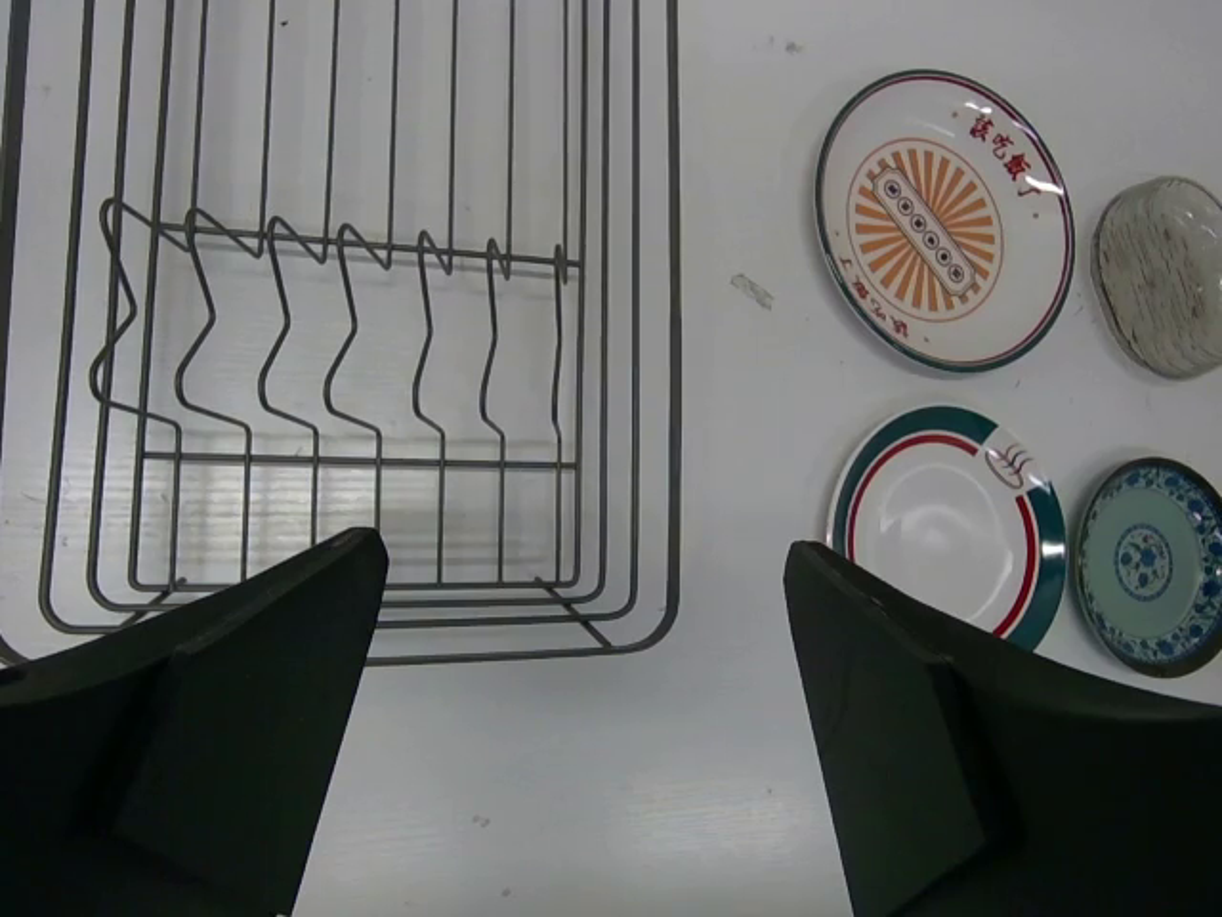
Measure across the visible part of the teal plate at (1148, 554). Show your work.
Real span ≈ 14.8 cm
Edge pixels: (1148, 459), (1148, 673)
Span in the image = 673 - 459 = 214 px
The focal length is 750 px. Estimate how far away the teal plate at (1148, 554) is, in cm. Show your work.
Depth = focal length * real span / span in the image = 750 * 14.8 / 214 = 51.9 cm
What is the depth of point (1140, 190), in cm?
54.0
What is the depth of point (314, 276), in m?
0.386
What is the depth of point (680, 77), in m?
0.457
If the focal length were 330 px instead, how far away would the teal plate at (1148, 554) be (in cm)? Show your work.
Depth = focal length * real span / span in the image = 330 * 14.8 / 214 = 22.8 cm
